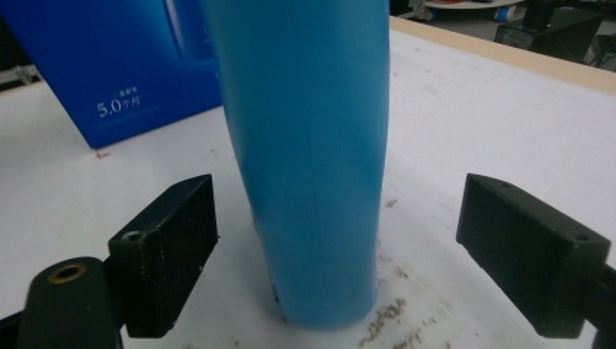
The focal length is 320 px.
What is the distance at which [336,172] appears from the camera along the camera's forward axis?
83 millimetres

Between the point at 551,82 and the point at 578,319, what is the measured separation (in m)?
0.274

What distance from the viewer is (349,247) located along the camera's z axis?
0.331ft

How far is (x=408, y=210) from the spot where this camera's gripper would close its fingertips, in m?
0.083

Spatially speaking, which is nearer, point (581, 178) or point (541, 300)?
point (541, 300)

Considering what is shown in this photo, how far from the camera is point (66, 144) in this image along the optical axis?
27.0 centimetres

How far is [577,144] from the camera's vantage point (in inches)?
8.09

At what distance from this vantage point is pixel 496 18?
1.676 meters

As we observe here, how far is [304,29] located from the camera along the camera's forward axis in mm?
63

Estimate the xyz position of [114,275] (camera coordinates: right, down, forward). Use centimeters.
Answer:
(-4.0, 2.1, 6.5)

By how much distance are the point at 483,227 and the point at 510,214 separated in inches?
0.48

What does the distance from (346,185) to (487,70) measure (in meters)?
0.282

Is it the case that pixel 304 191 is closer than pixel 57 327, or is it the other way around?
pixel 57 327

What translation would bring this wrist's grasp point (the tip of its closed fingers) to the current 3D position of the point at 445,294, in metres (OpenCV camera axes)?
(0.052, 0.047, 0.027)

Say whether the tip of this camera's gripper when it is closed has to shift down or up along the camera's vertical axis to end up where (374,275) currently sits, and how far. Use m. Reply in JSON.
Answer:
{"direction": "down", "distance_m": 0.034}

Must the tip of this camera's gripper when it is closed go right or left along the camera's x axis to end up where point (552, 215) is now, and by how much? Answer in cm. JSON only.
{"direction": "right", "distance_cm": 4.8}

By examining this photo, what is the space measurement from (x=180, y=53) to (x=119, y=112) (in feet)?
0.224

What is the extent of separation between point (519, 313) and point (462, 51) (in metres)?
0.287

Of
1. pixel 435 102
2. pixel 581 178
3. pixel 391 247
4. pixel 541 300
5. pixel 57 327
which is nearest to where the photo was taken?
pixel 57 327

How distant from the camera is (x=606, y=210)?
0.165 metres

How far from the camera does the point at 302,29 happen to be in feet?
0.205

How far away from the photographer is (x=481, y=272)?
0.145 m

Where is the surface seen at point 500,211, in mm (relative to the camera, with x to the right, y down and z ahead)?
(51, 10, 83)

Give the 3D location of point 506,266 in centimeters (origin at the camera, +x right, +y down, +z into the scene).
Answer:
(5.2, 2.4, 8.1)

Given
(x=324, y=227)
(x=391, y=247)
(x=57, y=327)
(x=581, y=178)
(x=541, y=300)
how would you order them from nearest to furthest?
(x=57, y=327), (x=541, y=300), (x=324, y=227), (x=391, y=247), (x=581, y=178)

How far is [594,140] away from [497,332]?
0.164 m

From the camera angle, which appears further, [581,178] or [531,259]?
[581,178]
